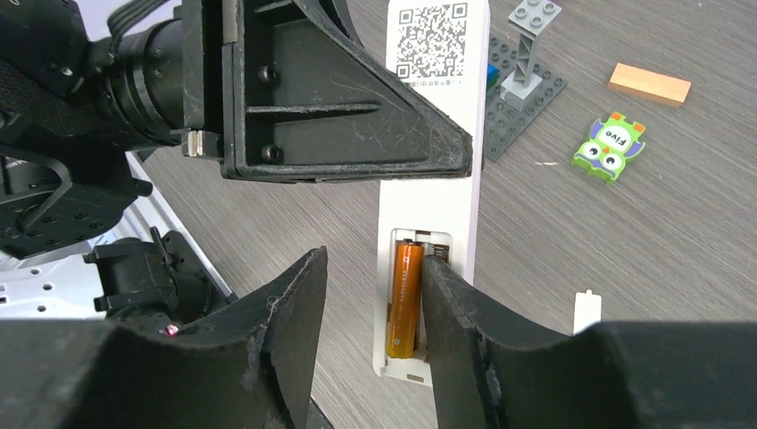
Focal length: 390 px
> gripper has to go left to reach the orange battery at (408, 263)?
Nope.
